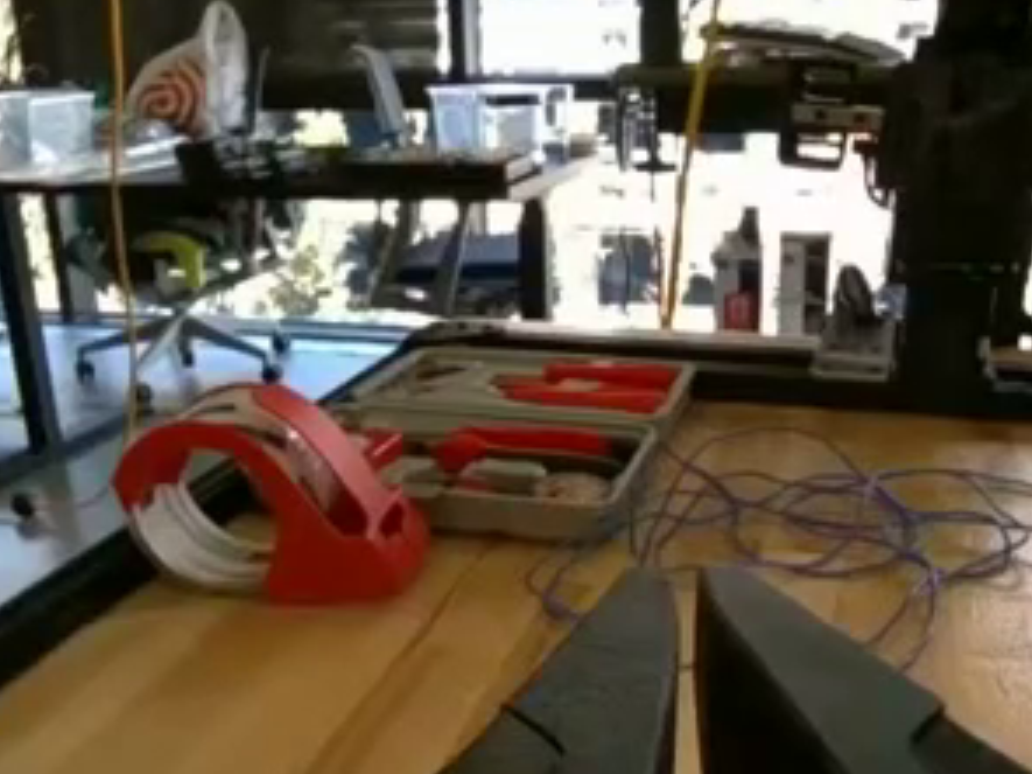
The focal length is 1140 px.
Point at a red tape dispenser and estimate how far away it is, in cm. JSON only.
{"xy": [344, 555], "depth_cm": 50.7}
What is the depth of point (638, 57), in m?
1.275
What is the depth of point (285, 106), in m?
3.803
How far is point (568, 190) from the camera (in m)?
2.819
